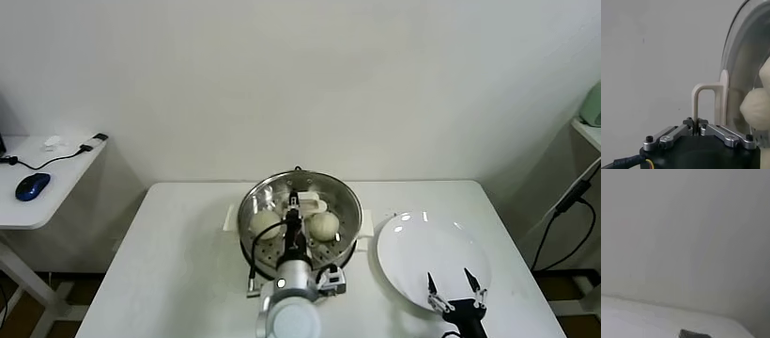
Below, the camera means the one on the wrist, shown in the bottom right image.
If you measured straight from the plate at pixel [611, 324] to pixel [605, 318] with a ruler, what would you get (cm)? About 1.4 cm
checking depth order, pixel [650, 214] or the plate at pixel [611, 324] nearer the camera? The plate at pixel [611, 324]
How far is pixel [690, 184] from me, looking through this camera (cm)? About 59.3 cm
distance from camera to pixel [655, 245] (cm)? About 60.2 cm
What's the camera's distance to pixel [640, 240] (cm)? About 59.3 cm
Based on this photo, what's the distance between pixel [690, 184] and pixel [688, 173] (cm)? About 2.2 cm
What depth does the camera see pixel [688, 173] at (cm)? About 58.8 cm
